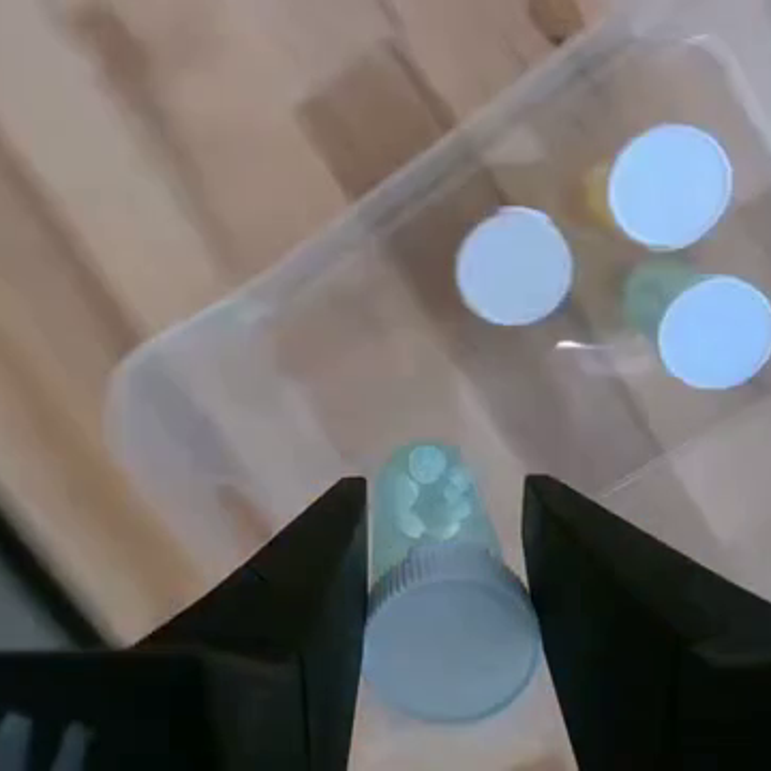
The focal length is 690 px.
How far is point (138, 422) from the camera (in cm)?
26.1
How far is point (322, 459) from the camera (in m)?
0.257
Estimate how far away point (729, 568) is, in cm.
25.0
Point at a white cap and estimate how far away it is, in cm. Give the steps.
Location: (515, 264)
Endpoints: (464, 301), (562, 236)
Size in pixels = sqrt((562 - 464)^2 + (301 - 236)^2) = 118 px
Real size ≈ 2.7 cm
Depth = focal length * real size / size in pixels = 690 * 2.7 / 118 = 15.8 cm
